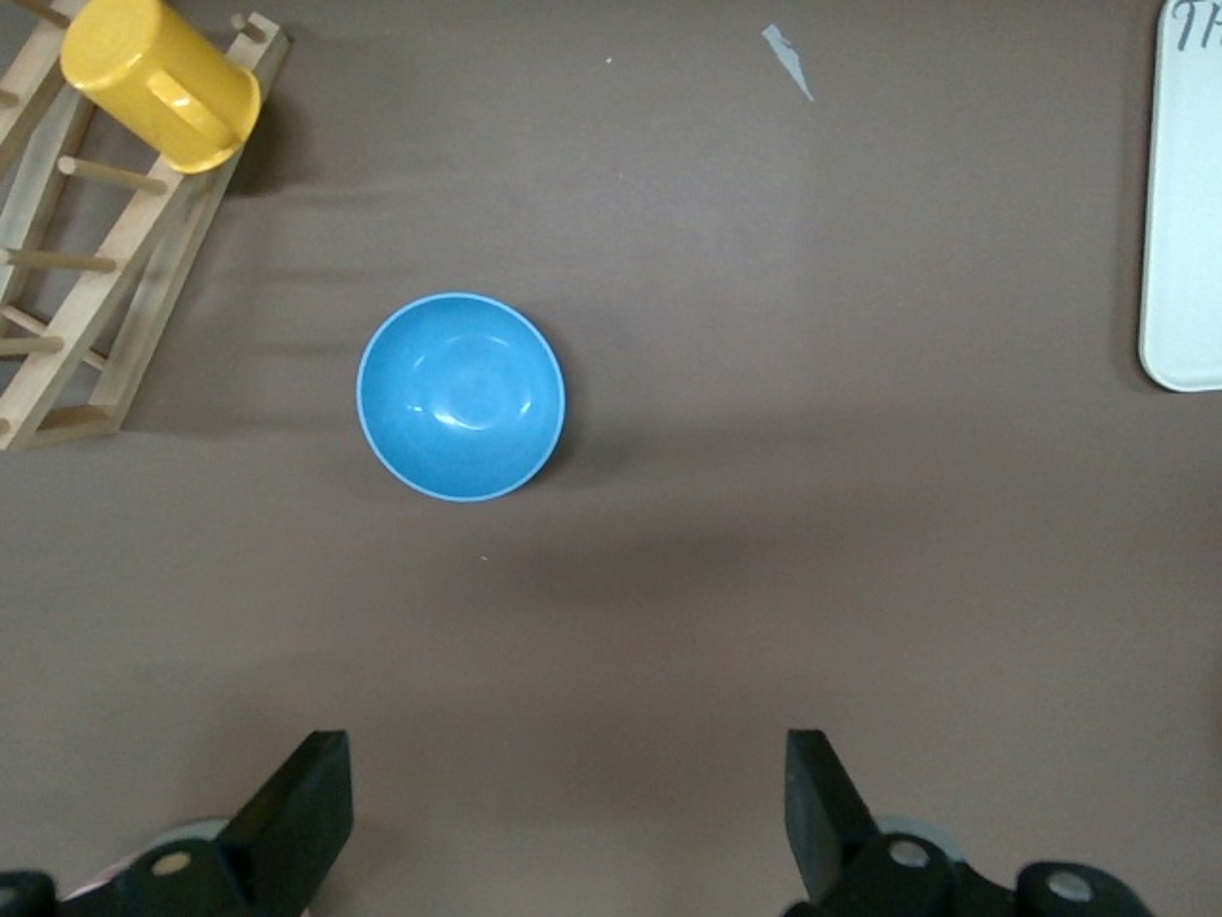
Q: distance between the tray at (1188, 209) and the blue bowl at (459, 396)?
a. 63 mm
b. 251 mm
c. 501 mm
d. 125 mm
c
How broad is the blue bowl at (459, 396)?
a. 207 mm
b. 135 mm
b
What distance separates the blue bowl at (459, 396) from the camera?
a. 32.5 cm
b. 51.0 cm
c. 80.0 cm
b
